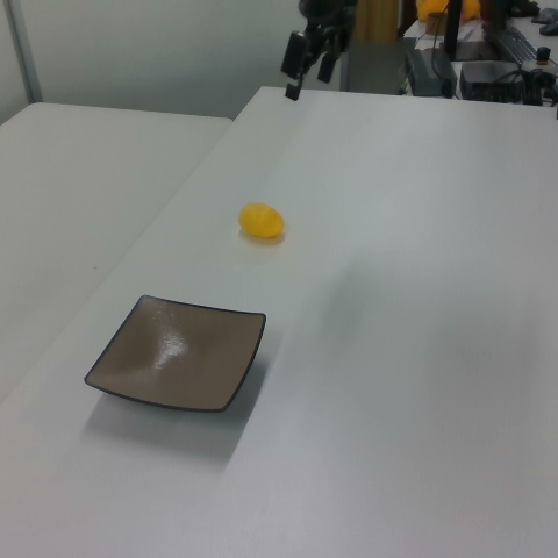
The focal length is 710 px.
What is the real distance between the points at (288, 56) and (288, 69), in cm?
1.9
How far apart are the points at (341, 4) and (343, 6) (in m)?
0.005
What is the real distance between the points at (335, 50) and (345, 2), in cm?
10.2
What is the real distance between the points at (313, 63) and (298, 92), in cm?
4.8
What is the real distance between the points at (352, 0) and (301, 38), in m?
0.086
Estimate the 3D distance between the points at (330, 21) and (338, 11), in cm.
1.7
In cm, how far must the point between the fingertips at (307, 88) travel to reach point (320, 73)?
4.6
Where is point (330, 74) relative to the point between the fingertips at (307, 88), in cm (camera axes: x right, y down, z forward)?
3.8, -2.6, 1.4
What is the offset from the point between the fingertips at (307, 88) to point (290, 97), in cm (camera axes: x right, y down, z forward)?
-3.0, 2.1, -3.2
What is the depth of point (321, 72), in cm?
112.9
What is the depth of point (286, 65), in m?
1.027
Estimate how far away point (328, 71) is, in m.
1.120
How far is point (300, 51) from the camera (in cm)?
100.2
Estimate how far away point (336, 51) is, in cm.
107.7
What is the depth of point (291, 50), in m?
1.010
